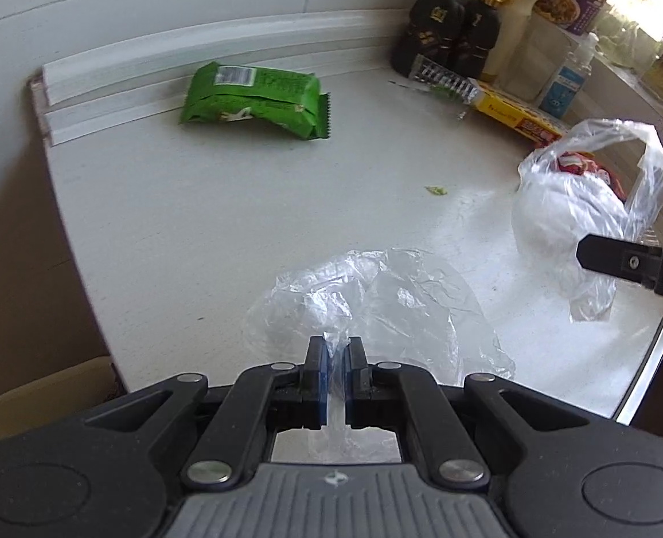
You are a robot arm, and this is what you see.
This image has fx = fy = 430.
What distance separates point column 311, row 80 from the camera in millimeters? 296
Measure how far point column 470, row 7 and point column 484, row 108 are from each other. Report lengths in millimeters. 114
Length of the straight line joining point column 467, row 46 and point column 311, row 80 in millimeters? 204
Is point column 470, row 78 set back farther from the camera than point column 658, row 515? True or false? True
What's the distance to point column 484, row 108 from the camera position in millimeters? 378
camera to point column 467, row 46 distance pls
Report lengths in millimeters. 386
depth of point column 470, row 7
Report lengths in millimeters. 359
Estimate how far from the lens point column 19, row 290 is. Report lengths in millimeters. 358
